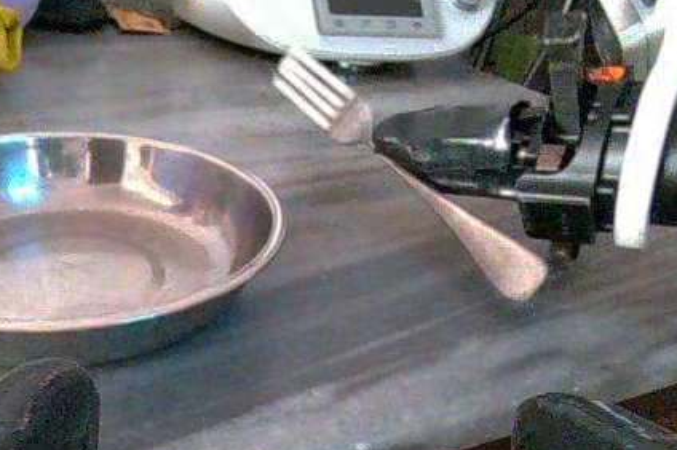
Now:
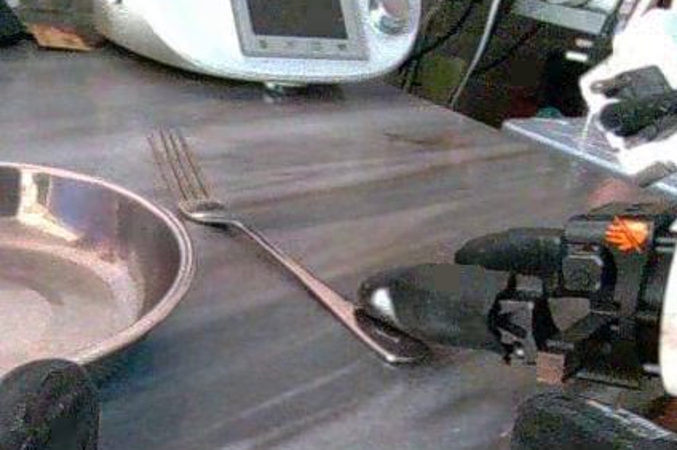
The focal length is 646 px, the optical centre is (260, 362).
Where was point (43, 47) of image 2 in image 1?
[125, 30]
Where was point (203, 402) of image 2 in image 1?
[292, 350]
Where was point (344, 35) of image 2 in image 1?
[419, 14]
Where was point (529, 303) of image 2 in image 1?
moved
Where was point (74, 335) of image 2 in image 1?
[172, 288]
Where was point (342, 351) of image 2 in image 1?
[421, 309]
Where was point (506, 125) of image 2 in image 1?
hidden
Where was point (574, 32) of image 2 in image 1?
hidden
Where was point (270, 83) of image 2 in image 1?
[344, 63]
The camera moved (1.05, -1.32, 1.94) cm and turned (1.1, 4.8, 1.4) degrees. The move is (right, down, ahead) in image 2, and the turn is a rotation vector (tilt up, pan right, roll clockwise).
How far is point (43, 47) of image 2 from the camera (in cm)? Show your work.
Match in image 1: (125, 30)
Lens distortion: small
Corrected for the turn = (125, 30) rotated by (-1.1, -4.8, -1.4) degrees = (61, 43)
Parallax in x = 61 − 43 = 18 px
Pixels from centre = 61 − 260 = -199 px
Depth = (focal length × move right − pixels from centre × move ahead) / parallax = (646 × 1.05 − (-199) × 1.94) / 18 = (678.3 − (-386.06)) / 18 = 1064.36 / 18 = 59.1 cm
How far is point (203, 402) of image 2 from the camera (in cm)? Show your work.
Match in image 1: (292, 350)
Lens distortion: small
Corrected for the turn = (292, 350) rotated by (-1.1, -4.8, -1.4) degrees = (238, 362)
Parallax in y = 362 − 402 = -40 px
Pixels from centre = 362 − 362 = 0 px
Depth = (focal length × move down − pixels from centre × move ahead) / parallax = (646 × (-1.32) − 0 × 1.94) / (-40) = (-852.72 − 0) / (-40) = -852.72 / (-40) = 21.3 cm
